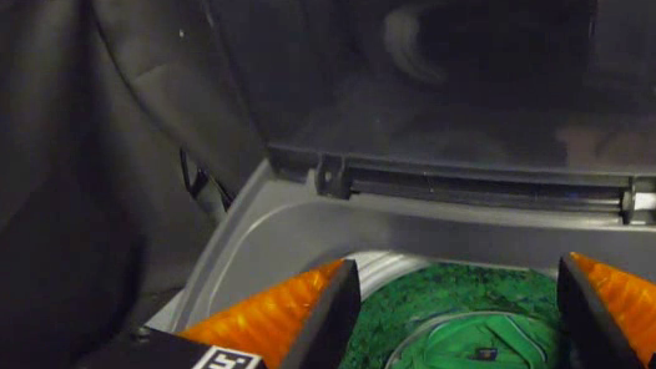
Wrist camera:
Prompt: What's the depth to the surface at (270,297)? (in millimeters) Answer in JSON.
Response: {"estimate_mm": 137}

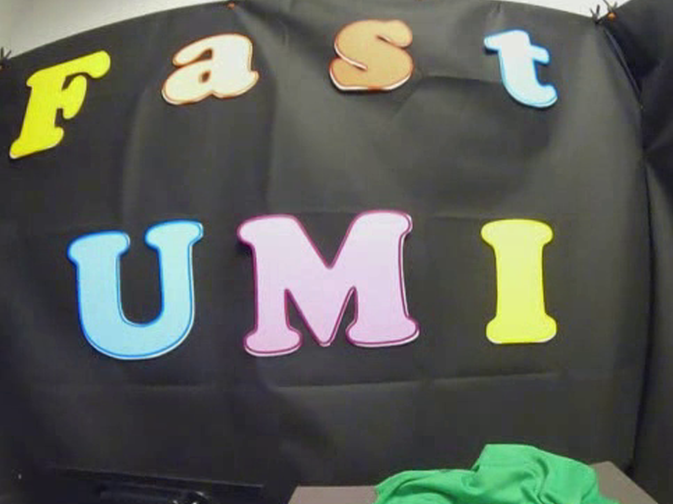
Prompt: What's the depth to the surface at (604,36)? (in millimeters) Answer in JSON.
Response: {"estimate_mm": 1039}

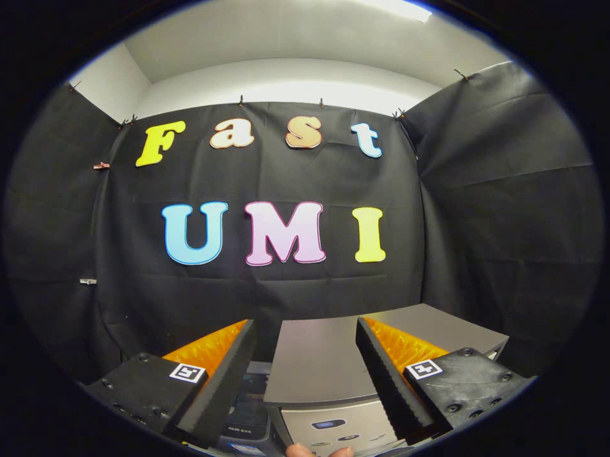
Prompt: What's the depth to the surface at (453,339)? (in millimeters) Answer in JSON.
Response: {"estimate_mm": 229}

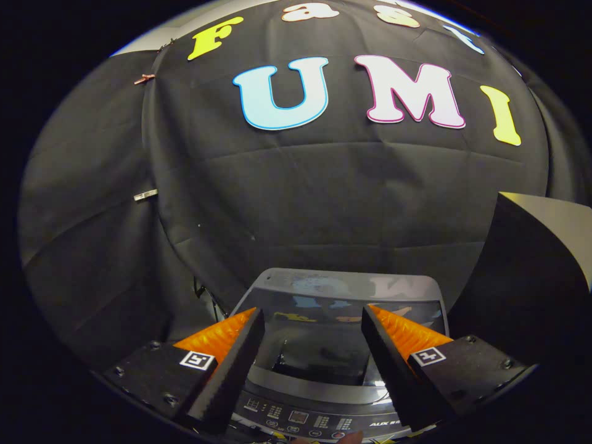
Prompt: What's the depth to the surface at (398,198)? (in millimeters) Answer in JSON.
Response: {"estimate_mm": 603}

